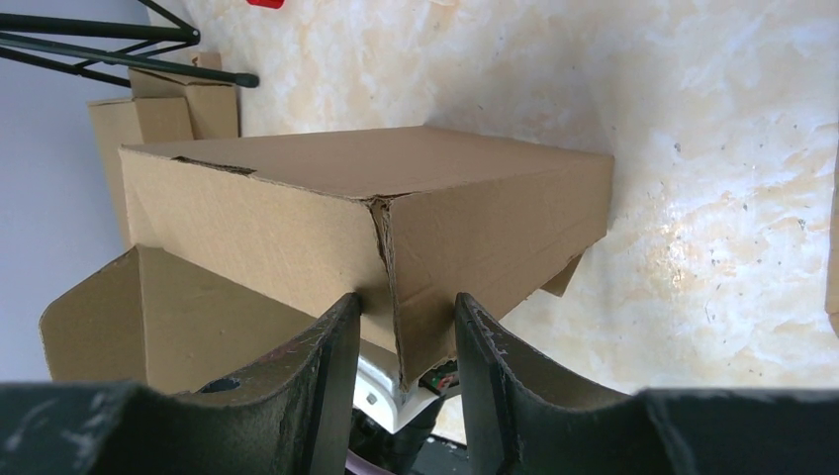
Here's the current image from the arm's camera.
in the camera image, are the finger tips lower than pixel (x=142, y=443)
No.

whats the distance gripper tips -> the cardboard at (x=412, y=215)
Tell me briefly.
About 3.6cm.

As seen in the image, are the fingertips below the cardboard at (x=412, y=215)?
Yes.

